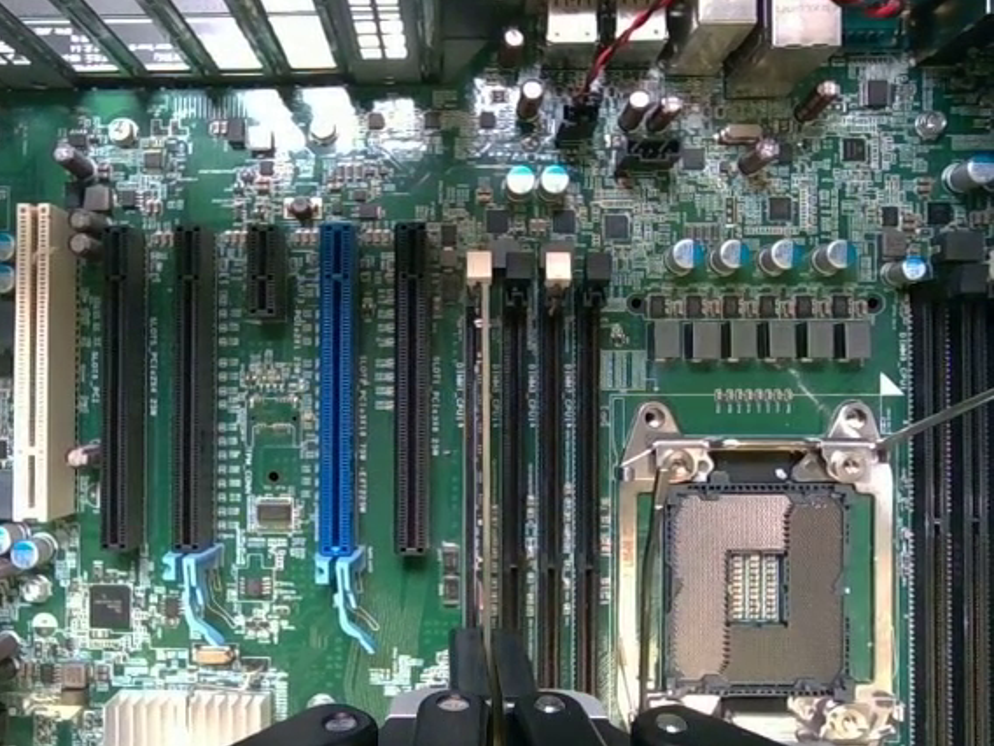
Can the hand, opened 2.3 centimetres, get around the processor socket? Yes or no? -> no
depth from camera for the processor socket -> 19.1 centimetres
